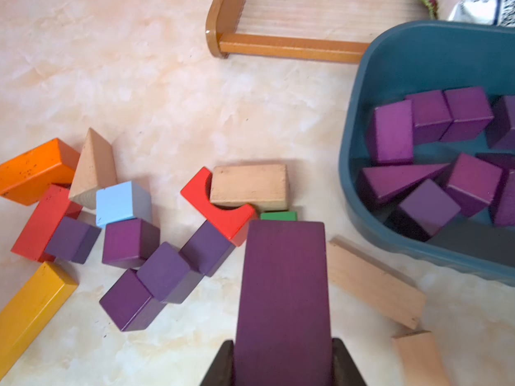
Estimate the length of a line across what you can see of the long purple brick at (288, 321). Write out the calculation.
True span ~ 2.8 cm
Opposite edges: (238, 319), (329, 323)
Span in the image = sqrt((329 - 238)**2 + (323 - 319)**2) = 91 px
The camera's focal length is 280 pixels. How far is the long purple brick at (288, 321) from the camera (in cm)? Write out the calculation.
Depth = focal length * true span / span in the image = 280 * 2.8 / 91 = 8.6 cm
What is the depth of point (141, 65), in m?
0.316
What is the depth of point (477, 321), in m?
0.195
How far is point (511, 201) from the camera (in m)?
0.202
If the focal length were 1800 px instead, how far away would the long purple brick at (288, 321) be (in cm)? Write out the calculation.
Depth = focal length * true span / span in the image = 1800 * 2.8 / 91 = 55.4 cm
